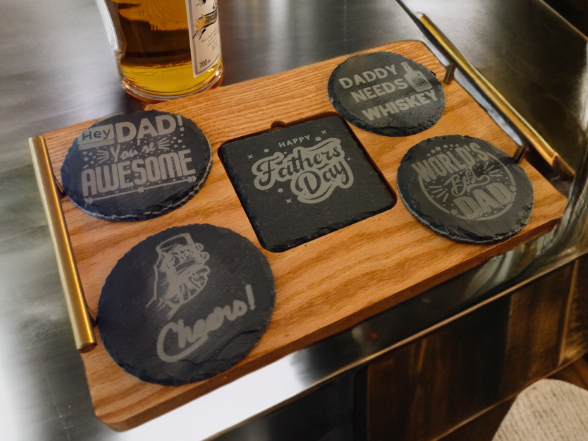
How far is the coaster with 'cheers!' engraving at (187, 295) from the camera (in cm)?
46.2
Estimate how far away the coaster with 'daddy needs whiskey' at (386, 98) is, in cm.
63.6
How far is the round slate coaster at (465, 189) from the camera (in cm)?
55.3
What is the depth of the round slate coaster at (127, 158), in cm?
55.1
